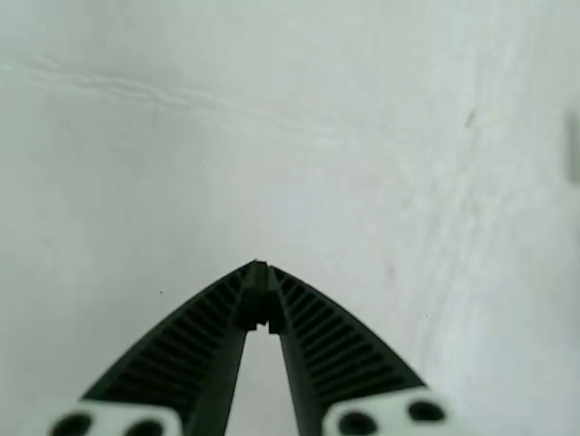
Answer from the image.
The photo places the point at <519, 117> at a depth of 8.6 inches.
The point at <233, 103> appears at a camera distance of 9.7 inches.
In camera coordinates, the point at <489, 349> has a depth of 8.9 inches.
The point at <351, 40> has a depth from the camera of 9.1 inches.
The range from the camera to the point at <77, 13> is 10.4 inches.
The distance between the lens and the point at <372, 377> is 3.4 inches.
